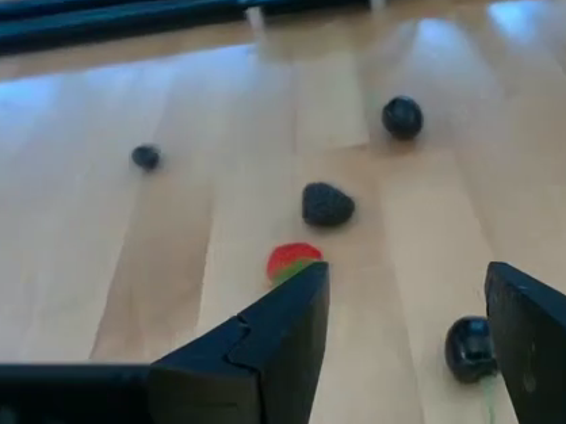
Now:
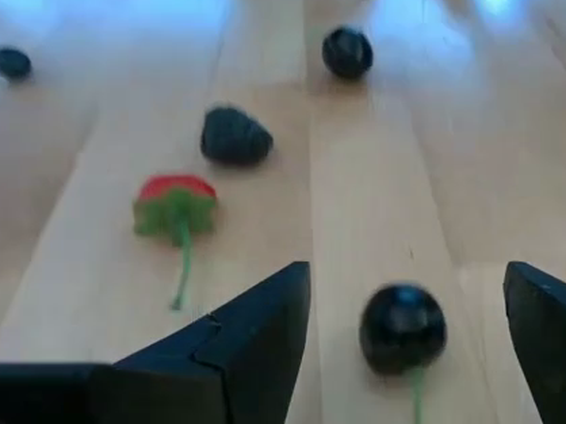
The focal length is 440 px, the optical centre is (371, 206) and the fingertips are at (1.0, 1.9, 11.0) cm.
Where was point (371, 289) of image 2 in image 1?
[451, 323]
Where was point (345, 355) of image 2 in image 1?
[435, 373]
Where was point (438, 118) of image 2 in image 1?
[482, 166]
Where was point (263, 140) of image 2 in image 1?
[347, 203]
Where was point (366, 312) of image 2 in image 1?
[448, 339]
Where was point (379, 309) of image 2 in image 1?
[457, 336]
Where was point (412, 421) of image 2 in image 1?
[488, 423]
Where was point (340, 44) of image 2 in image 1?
[396, 111]
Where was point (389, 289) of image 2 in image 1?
[464, 321]
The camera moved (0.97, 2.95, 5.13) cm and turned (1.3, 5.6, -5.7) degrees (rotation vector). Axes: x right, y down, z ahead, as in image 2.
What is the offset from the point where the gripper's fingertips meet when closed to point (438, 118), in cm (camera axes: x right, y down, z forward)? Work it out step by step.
Same point in image 1: (482, 166)
Lens distortion: small
Corrected for the turn = (482, 166) rotated by (-1.3, -5.6, 5.7) degrees = (440, 186)
Parallax in y = 186 - 118 = 68 px
Pixels from centre = 186 - 206 = -20 px
Depth = (focal length * move down - pixels from centre * move ahead) / parallax = (440 * 2.95 - (-20) * 5.13) / 68 = (1298 - (-102.6)) / 68 = 1400.6 / 68 = 20.6 cm
Right of the camera = (x - centre x) * depth / focal length = (438 - 371) * 20.6 / 440 = 3.1 cm
Down from the camera = (y - centre y) * depth / focal length = (118 - 206) * 20.6 / 440 = -4.1 cm
Offset = (right, down, depth) - fingertips = (3.1, -4.1, 20.6) - (1.0, 1.9, 11.0) = (2.1, -6.0, 9.6) cm
Between the fingers? no
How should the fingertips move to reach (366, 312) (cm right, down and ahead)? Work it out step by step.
Same point in image 1: (448, 339)
Lens distortion: small
Corrected for the turn = (448, 339) rotated by (-1.3, -5.6, 5.7) degrees = (391, 353)
Parallax in y = 353 - 312 = 41 px
Pixels from centre = 353 - 206 = 147 px
Depth = (focal length * move down - pixels from centre * move ahead) / parallax = (440 * 2.95 - 147 * 5.13) / 41 = (1298 - 754.11) / 41 = 543.89 / 41 = 13.3 cm
Right of the camera = (x - centre x) * depth / focal length = (366 - 371) * 13.3 / 440 = -0.2 cm
Down from the camera = (y - centre y) * depth / focal length = (312 - 206) * 13.3 / 440 = 3.2 cm
Offset = (right, down, depth) - fingertips = (-0.2, 3.2, 13.3) - (1.0, 1.9, 11.0) = (-1.2, 1.3, 2.3) cm
Between the fingers? no
